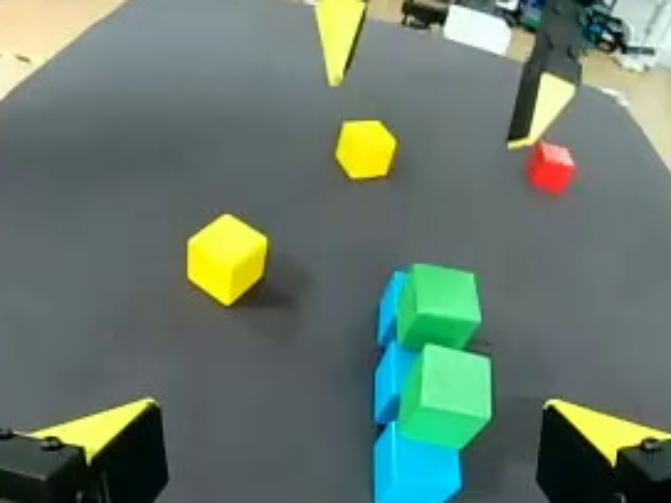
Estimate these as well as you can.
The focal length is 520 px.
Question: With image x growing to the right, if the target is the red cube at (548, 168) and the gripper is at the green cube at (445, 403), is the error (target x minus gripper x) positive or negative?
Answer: Positive.

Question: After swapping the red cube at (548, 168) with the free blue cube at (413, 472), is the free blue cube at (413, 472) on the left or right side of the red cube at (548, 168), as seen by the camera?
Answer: Right.

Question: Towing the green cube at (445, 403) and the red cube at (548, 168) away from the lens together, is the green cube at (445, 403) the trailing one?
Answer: Yes.

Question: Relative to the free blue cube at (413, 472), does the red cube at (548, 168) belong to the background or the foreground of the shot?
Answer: The background.

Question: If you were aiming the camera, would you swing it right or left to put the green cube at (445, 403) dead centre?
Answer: Right.

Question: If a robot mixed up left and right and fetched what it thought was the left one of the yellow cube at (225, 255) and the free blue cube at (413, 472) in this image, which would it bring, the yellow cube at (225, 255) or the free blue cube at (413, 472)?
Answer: The free blue cube.

